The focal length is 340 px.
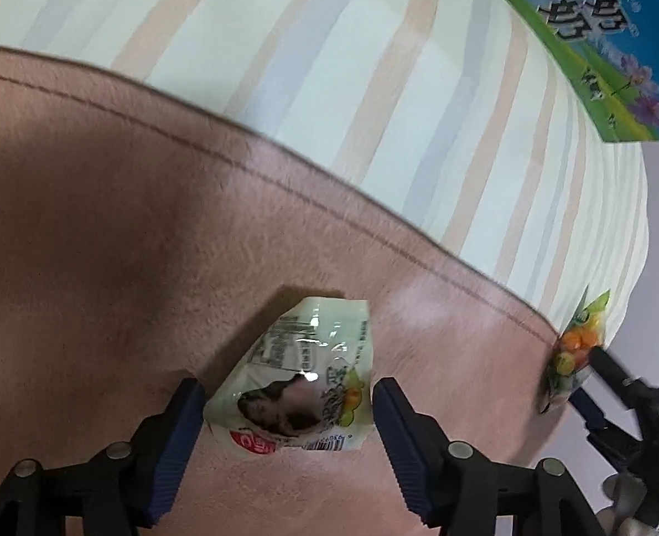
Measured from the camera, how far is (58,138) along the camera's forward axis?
71mm

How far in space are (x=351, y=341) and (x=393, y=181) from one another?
0.205 ft

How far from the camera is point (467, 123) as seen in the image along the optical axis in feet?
0.456

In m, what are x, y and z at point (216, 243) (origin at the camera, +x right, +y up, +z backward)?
(-0.035, 0.008, -0.102)

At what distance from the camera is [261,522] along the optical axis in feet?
0.451

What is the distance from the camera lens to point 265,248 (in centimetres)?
11.0

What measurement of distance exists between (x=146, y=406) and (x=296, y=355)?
59 millimetres

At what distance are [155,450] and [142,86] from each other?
10.3cm

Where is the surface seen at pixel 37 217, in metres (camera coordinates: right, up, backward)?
(-0.087, 0.018, -0.073)

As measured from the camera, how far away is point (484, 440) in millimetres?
196

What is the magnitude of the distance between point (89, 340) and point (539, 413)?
1.005 feet

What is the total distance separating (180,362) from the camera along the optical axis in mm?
104

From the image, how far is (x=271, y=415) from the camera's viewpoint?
101mm

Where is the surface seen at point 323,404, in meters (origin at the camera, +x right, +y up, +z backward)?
(-0.001, -0.045, -0.105)

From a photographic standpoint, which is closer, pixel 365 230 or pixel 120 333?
pixel 120 333

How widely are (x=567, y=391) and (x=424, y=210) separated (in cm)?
17.9

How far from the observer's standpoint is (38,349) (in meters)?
0.079

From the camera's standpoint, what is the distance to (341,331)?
111mm

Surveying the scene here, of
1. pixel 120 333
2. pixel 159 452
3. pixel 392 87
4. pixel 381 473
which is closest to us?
pixel 159 452

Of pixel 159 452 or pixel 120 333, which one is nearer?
pixel 159 452

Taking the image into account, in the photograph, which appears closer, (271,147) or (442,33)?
(271,147)

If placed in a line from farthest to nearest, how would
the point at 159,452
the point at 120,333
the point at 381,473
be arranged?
1. the point at 381,473
2. the point at 120,333
3. the point at 159,452

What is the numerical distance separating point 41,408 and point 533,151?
0.267 m
